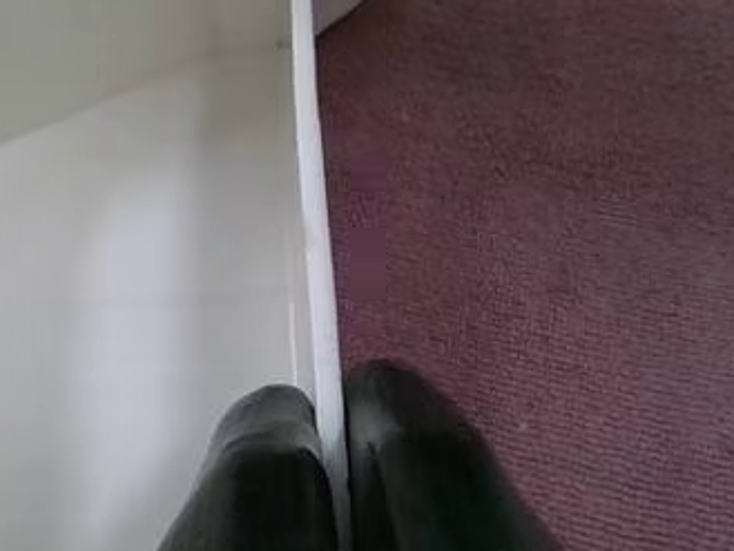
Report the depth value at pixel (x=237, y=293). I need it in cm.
Pixel (x=237, y=293) is at a depth of 14.7 cm.
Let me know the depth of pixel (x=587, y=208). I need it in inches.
Pixel (x=587, y=208) appears at a camera distance of 6.0 in.
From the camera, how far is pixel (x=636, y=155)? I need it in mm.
The camera is separated from pixel (x=636, y=155) by 157 mm.
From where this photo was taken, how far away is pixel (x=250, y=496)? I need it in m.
Relative to the camera, pixel (x=250, y=496) sits at a depth of 0.069 m.
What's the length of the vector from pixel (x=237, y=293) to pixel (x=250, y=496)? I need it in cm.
The 3D distance between pixel (x=237, y=293) and pixel (x=250, y=496) comes to 8.0 cm.
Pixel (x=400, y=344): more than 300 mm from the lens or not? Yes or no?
No.
